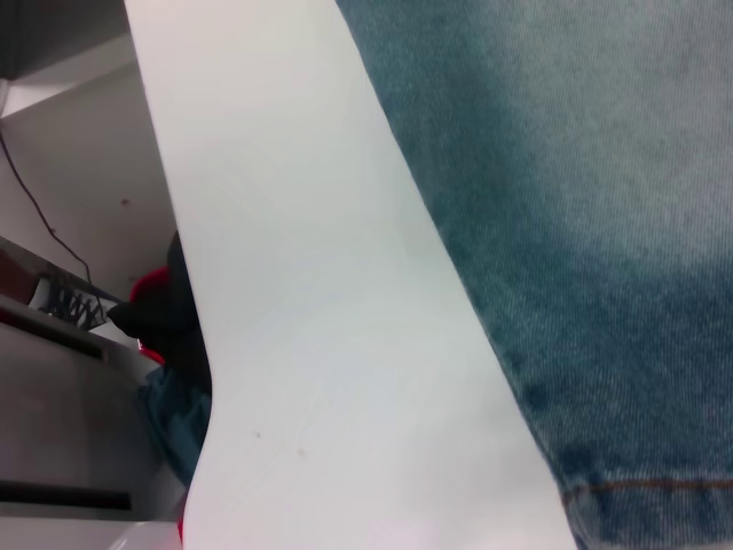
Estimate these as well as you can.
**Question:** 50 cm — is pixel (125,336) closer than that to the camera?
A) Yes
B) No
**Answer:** B)

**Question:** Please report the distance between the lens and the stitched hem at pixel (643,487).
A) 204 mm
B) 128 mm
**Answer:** A)

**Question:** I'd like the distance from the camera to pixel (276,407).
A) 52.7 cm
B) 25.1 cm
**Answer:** B)

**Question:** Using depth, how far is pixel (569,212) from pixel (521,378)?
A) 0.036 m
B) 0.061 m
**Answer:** B)

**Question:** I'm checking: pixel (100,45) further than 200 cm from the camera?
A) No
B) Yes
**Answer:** A)

